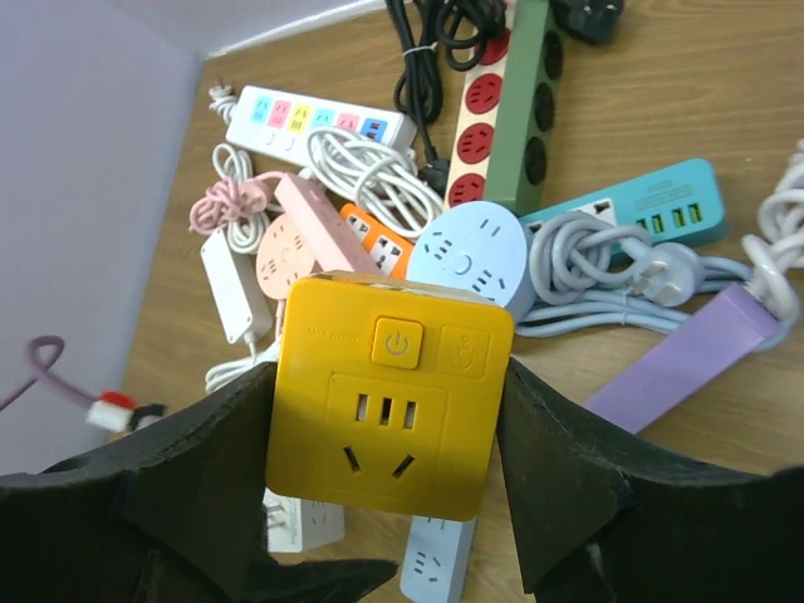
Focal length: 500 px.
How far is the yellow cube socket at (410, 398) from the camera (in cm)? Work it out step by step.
True size: about 5.7 cm
Edge pixels: (277, 379), (496, 411)
Apparent size = sqrt((496 - 277)^2 + (411 - 379)^2) = 221 px
Depth = focal length * true size / apparent size = 500 * 5.7 / 221 = 12.9 cm
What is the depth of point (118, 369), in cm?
83.3
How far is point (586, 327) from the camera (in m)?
0.363
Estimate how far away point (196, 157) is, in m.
0.762
